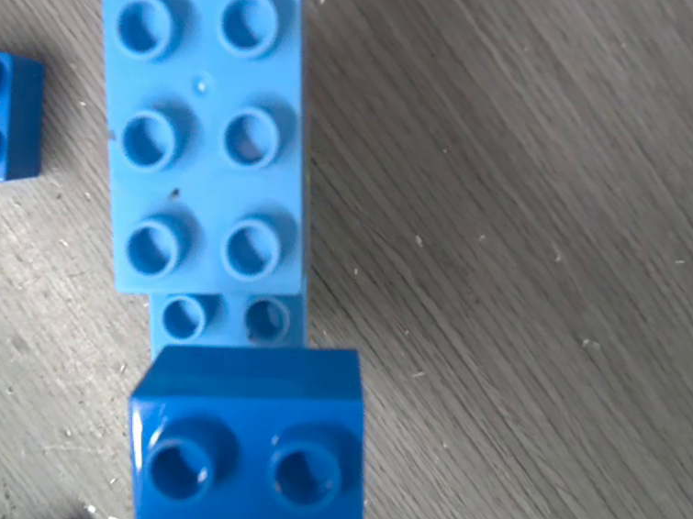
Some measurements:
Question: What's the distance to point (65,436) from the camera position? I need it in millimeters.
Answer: 185

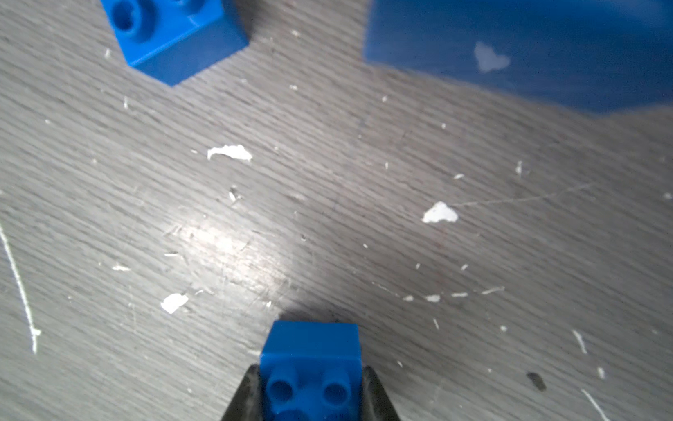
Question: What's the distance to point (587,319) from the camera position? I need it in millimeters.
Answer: 95

